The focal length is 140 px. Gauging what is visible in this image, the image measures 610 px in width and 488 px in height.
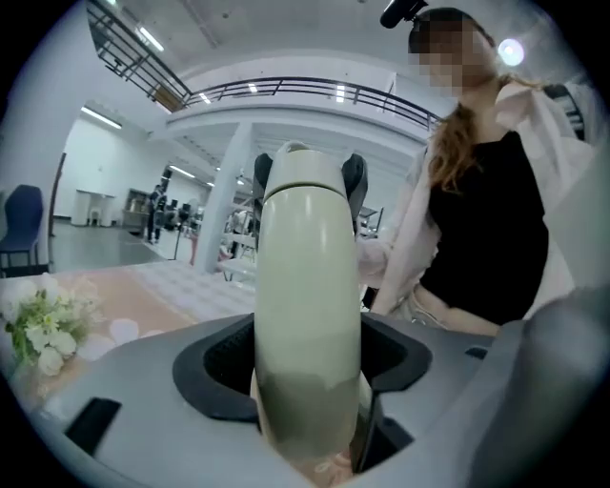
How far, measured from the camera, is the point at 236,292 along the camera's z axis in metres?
0.46

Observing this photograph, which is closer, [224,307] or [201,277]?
[224,307]

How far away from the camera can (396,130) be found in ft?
4.32

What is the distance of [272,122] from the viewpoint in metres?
1.55

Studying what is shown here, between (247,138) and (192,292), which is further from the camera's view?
(247,138)

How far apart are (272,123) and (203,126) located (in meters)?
1.36

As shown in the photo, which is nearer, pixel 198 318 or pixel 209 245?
pixel 198 318

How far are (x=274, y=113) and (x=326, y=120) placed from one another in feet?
2.35

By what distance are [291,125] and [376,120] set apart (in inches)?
41.82

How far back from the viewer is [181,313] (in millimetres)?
256

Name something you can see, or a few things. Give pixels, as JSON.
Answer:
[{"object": "bottle", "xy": [305, 266]}]

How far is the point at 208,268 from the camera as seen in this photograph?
1.74 metres

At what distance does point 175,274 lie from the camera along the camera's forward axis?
1.335 ft

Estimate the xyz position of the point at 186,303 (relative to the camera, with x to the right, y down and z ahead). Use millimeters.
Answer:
(-311, 159, 295)

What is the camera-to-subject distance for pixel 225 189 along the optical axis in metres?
1.65

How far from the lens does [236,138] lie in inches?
63.72

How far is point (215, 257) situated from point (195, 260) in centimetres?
28.0

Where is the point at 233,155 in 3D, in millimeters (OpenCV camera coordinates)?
(-961, -1155, 1620)
